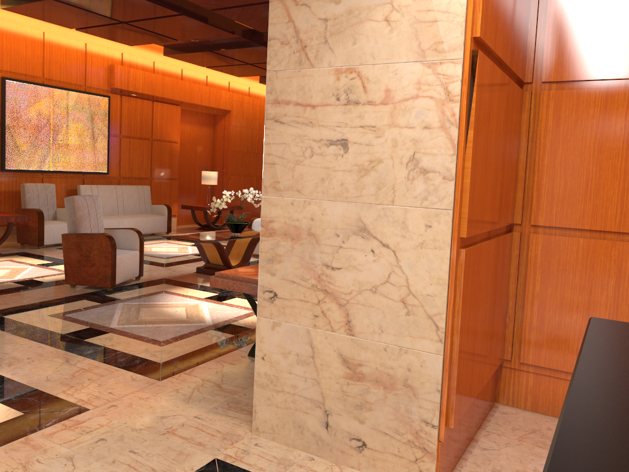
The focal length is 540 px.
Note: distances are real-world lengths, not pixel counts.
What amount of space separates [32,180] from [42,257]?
80.7 inches

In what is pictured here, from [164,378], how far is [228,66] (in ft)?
26.0

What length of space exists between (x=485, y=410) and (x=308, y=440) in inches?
42.6

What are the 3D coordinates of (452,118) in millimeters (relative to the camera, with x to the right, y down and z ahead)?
(550, -382, 2170)

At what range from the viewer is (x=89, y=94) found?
9.69m

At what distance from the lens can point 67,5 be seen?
6.85m

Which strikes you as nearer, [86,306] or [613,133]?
[613,133]

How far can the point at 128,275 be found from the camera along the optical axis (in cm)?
598

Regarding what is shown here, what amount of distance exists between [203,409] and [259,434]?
1.46 feet

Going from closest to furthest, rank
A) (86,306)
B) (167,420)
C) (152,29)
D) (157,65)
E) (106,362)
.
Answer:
(167,420)
(106,362)
(86,306)
(152,29)
(157,65)

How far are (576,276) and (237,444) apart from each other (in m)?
2.00

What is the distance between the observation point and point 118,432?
8.83 feet

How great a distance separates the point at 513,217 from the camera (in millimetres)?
3110

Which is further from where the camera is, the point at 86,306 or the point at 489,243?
the point at 86,306

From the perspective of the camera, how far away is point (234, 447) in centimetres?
260

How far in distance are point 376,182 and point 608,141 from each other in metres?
1.42

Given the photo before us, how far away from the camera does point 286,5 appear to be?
253 centimetres

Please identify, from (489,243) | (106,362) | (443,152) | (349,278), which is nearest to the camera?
(443,152)

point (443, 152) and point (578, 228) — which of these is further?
point (578, 228)

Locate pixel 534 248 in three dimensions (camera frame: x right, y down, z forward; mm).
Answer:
(1245, 195, 3087)

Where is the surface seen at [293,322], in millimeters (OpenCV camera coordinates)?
(-98, 516, 2586)

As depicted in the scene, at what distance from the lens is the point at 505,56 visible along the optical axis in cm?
258

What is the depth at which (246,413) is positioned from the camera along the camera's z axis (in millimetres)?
2963
